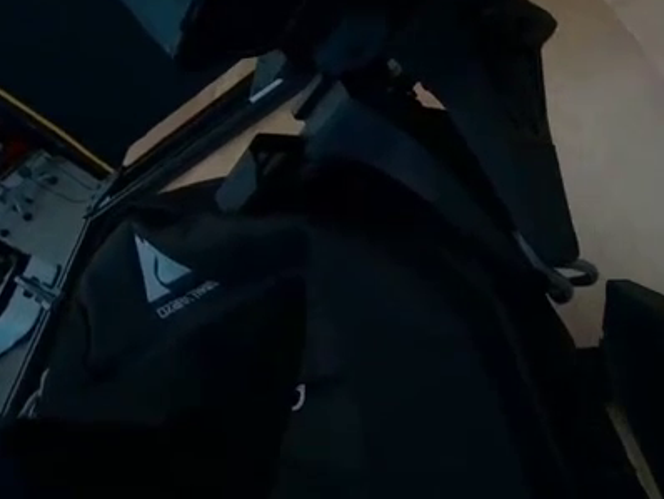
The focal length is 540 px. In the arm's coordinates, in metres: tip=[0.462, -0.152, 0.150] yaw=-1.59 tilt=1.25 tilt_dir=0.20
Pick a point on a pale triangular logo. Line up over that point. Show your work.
Pale triangular logo: at (152, 264)
Spot straight below the gripper: below the image
Error right in the image ≈ -0.146 m
Error up in the image ≈ 0.089 m
Image right, in the arm's axes = (cos(yaw), sin(yaw)) = (cos(-1.59), sin(-1.59)) = (-0.019, -1.000)
Image up, in the arm's axes = (-sin(yaw), cos(yaw)) = (1.000, -0.019)
Move = error right × image right + error up × image up = -0.146 × (-0.019, -1.000) + 0.089 × (1.000, -0.019) = (0.092, 0.144) m
New position = tip + move = (0.462, -0.152) + (0.092, 0.144) = (0.554, -0.008) m
Length of the move = √(0.092² + 0.144²) = 0.171 m
Already lined up (within 0.02 m)? 0.171 ≥ 0.02, so no
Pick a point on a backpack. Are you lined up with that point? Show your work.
Backpack: at (271, 349)
Spot straight below the gripper: below the image
Error right in the image ≈ -0.015 m
Error up in the image ≈ -0.022 m (measured in the arm's xy plane; from this camera angle, the point appears above the landing spot)
Image right, in the arm's axes = (cos(yaw), sin(yaw)) = (cos(-1.59), sin(-1.59)) = (-0.019, -1.000)
Image up, in the arm's axes = (-sin(yaw), cos(yaw)) = (1.000, -0.019)
Move = error right × image right + error up × image up = -0.015 × (-0.019, -1.000) + (-0.022) × (1.000, -0.019) = (-0.022, 0.015) m
New position = tip + move = (0.462, -0.152) + (-0.022, 0.015) = (0.440, -0.137) m
Length of the move = √((-0.022)² + 0.015²) = 0.027 m
Lined up (within 0.02 m)? 0.027 ≥ 0.02, so no
